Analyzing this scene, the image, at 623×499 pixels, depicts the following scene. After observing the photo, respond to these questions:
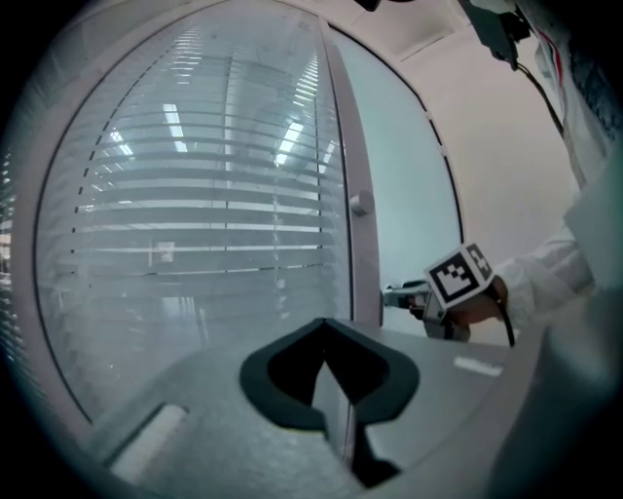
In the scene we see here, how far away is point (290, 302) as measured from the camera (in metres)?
0.140

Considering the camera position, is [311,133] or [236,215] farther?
[311,133]

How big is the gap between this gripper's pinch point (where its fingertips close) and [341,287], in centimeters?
5.9

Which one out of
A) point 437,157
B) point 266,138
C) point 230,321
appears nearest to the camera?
point 230,321

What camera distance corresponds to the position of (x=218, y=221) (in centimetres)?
11.6

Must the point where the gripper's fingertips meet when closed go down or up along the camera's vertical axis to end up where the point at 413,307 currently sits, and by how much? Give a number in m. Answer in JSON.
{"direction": "down", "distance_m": 0.045}

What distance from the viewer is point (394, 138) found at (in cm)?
33.0

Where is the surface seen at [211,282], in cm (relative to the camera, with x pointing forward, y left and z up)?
(10.9, 9.0, -3.0)

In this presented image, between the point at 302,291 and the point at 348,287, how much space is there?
53mm

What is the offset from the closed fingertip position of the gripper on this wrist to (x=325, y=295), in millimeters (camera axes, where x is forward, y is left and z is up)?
(48, -3, 0)

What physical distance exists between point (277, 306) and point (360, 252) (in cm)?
10.8

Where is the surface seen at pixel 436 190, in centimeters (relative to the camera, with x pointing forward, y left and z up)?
(44.9, -46.3, 22.0)

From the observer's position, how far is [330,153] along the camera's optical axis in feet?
0.574

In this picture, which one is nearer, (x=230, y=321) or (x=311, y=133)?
(x=230, y=321)

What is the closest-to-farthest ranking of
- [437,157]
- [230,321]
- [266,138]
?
[230,321], [266,138], [437,157]

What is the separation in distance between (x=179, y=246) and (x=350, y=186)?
18.8cm

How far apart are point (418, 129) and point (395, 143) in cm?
35.0

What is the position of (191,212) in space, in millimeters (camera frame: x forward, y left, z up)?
(103, 109, 30)

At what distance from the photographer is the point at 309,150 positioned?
16.3 cm

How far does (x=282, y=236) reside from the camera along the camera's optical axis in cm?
14.2

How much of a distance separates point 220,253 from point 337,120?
0.789 ft

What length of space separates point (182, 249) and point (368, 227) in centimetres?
19.5

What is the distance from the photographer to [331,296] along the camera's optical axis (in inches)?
6.35

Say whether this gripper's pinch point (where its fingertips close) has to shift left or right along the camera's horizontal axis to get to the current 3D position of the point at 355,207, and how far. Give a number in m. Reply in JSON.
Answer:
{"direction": "right", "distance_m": 0.039}

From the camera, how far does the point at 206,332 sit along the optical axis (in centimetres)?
10.2

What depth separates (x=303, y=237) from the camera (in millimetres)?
151

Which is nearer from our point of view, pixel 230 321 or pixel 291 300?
pixel 230 321
